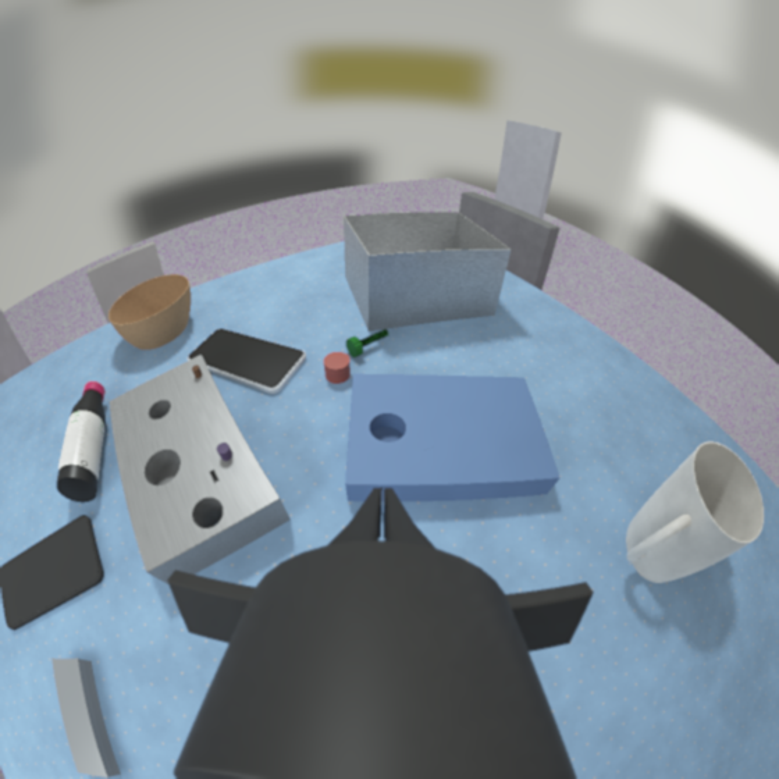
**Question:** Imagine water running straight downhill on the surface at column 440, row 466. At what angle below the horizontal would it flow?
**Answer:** ~0°

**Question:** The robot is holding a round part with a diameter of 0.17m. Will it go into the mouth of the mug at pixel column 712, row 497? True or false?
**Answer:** false

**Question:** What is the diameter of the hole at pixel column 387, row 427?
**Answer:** ~0.03m

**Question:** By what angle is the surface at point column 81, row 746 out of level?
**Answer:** ~0°

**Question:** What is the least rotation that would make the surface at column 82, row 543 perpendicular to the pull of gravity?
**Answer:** ~0°

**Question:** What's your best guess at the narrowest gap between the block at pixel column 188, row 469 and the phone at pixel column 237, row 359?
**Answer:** ~0.01m

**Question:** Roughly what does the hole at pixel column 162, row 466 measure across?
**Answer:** ~0.04m

